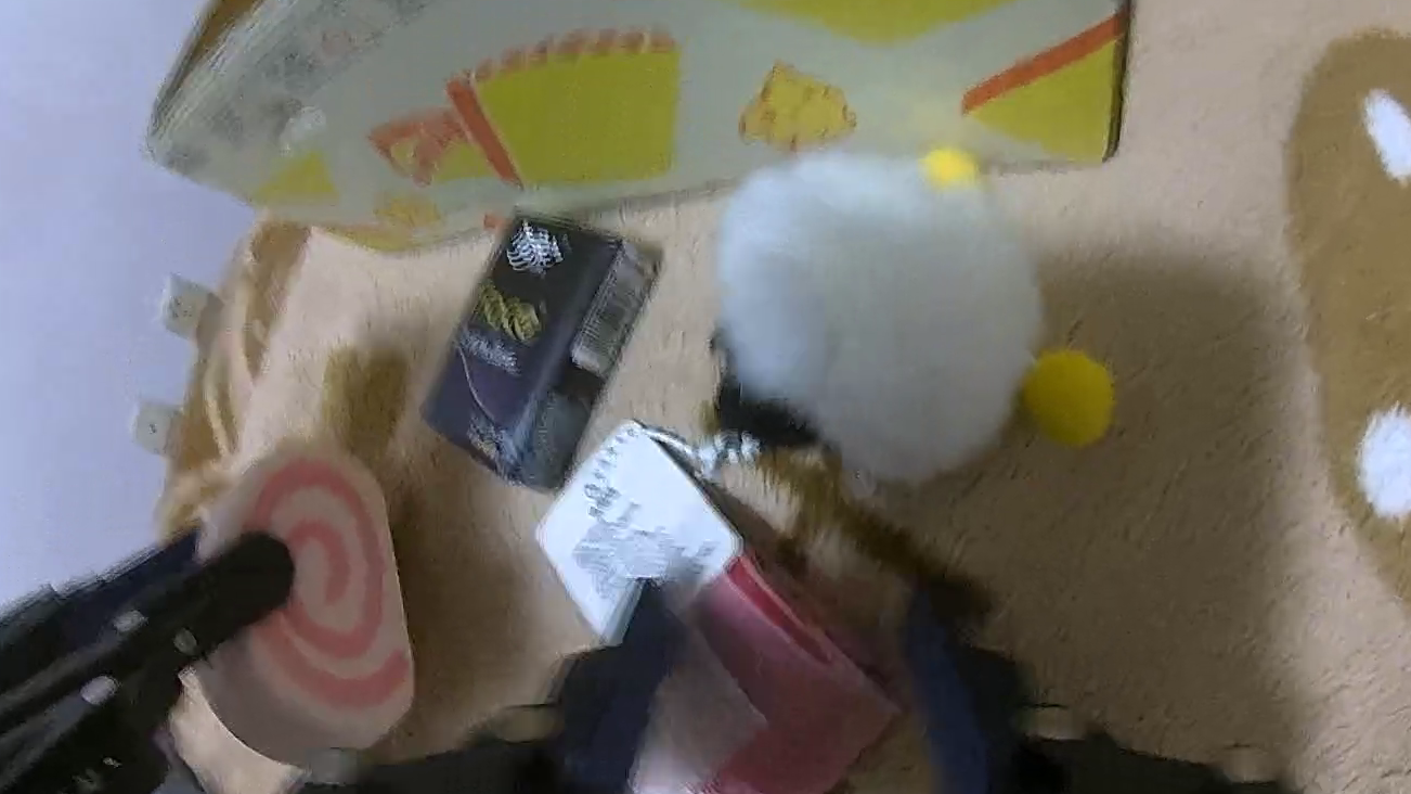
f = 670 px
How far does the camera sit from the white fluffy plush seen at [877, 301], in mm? Maybe 95 mm.
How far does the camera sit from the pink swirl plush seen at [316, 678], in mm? Maybe 126 mm.
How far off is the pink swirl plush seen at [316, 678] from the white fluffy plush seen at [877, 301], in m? That's roughly 0.155 m.
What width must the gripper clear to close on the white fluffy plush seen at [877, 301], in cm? Roughly 5.2 cm.
